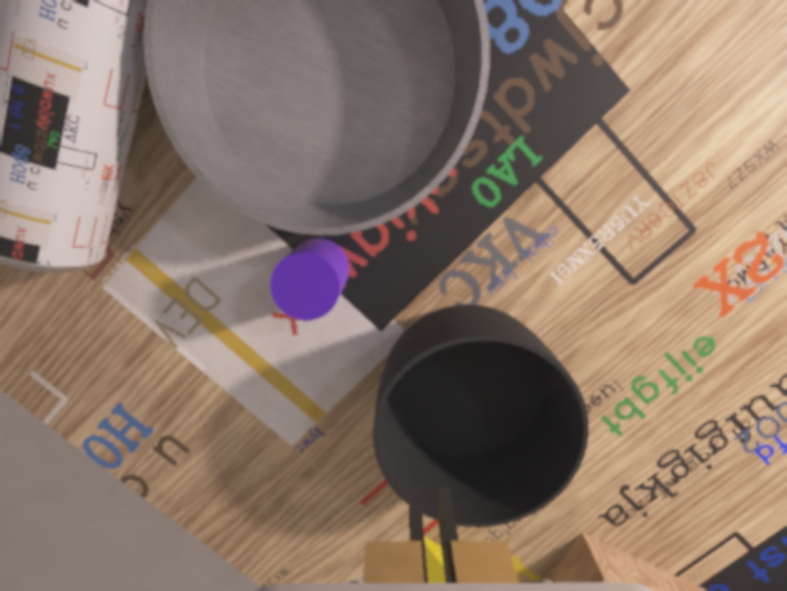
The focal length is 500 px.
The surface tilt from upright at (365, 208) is 13°.
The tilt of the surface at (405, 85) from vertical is 90°.
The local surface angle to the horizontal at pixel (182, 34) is 78°.
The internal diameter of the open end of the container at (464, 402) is 9.0 centimetres.
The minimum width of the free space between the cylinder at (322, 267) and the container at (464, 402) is 3.7 centimetres.
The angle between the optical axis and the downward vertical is 16°.
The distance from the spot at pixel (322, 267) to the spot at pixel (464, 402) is 11.3 centimetres.
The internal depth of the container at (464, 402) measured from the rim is 5.1 centimetres.
